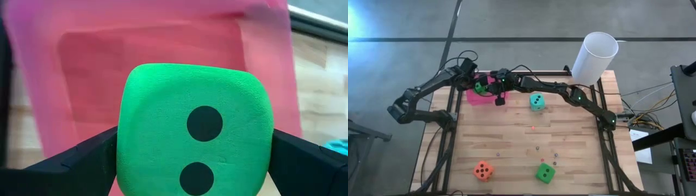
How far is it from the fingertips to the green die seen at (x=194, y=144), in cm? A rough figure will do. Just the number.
3
